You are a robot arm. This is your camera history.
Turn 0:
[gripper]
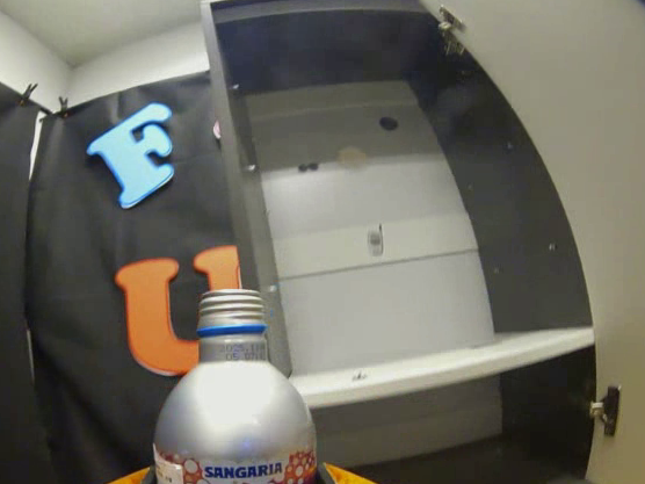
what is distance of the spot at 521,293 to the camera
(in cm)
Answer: 49.3 cm
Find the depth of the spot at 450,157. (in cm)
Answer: 65.0 cm
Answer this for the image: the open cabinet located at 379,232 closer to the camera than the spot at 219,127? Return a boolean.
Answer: false
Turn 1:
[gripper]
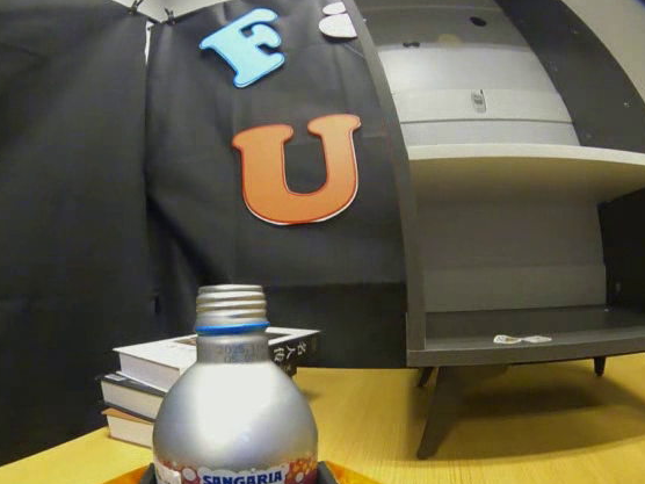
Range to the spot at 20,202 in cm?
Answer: 61.4 cm
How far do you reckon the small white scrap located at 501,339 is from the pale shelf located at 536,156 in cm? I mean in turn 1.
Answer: 19.5 cm
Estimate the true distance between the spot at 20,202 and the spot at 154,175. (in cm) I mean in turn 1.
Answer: 34.8 cm
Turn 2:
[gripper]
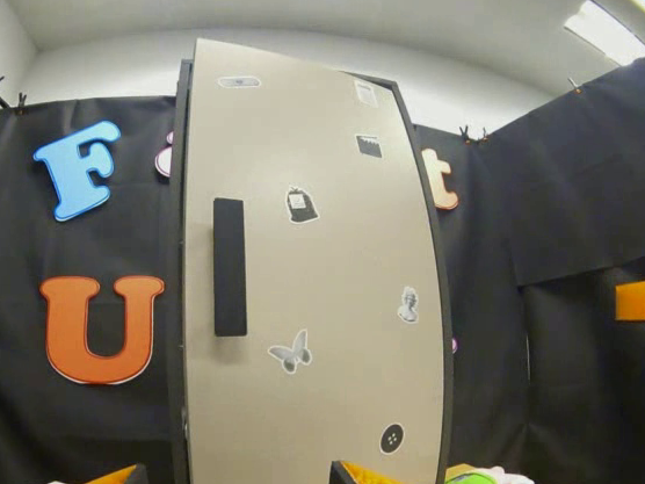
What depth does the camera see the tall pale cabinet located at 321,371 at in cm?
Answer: 36.5 cm
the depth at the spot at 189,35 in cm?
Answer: 159.0 cm
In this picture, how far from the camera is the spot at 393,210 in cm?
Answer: 49.8 cm
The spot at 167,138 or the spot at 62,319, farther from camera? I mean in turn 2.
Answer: the spot at 167,138
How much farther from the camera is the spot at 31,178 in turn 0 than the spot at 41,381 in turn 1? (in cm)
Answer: 20.9 cm
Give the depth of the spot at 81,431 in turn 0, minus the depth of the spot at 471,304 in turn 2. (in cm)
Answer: -54.2 cm
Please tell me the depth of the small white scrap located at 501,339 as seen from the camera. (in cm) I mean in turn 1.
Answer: 31.8 cm
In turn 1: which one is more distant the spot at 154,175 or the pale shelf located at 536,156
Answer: the spot at 154,175
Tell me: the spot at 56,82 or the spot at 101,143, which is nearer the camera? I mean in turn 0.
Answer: the spot at 101,143
